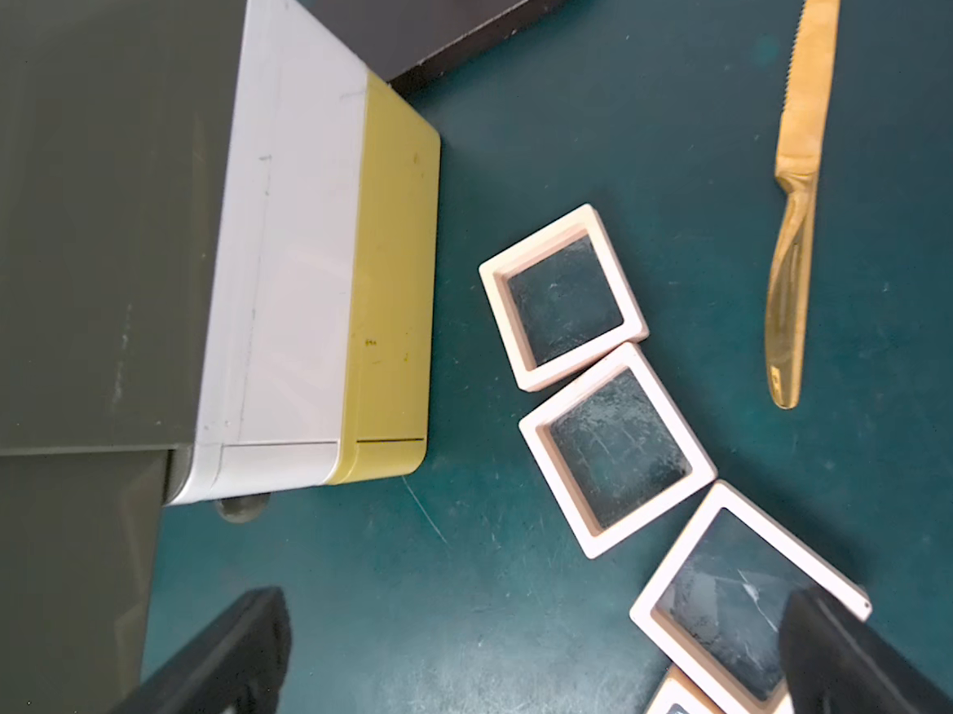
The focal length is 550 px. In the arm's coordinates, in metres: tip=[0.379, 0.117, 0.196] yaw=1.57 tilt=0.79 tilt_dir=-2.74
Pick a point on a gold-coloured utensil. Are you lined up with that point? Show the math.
Gold-coloured utensil: pixel (807, 97)
Spot straight below the gripper: (672, 529)
Error right in the image: about 0.079 m
Error up in the image: about 0.194 m
Image right, in the arm's axes = (cos(yaw), sin(yaw)) = (cos(1.57), sin(1.57)) = (0.001, 1.000)
Image up, in the arm's axes = (-sin(yaw), cos(yaw)) = (-1.000, 0.001)
Move = error right * image right + error up * image up = 0.079 * (0.001, 1.000) + 0.194 * (-1.000, 0.001) = (-0.194, 0.079) m
New position = tip + move = (0.379, 0.117) + (-0.194, 0.079) = (0.185, 0.196) m
Distance to move = sqrt((-0.194)^2 + 0.079^2) = 0.209 m
Lined up (within 0.02 m)? 0.209 >= 0.02, so no
